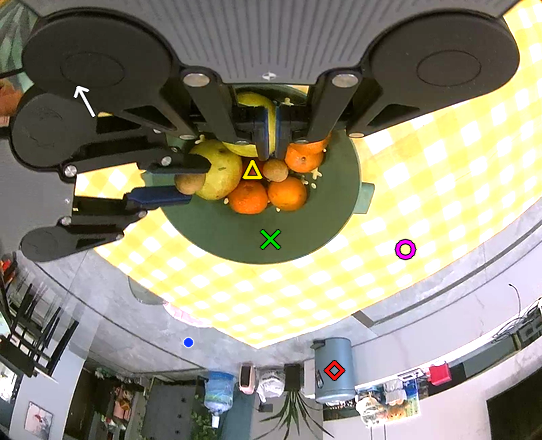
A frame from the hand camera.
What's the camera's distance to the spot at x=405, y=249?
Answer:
About 37 centimeters
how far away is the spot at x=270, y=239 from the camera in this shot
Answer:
About 30 centimeters
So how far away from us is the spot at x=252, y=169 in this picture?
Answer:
About 28 centimeters
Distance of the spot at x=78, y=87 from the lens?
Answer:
About 5 centimeters
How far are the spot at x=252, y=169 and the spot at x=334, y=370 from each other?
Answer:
About 145 centimeters
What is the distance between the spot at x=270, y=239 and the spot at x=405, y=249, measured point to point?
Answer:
About 24 centimeters
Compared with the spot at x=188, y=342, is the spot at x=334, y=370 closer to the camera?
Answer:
Yes
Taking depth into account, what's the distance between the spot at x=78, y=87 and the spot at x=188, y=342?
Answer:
About 196 centimeters
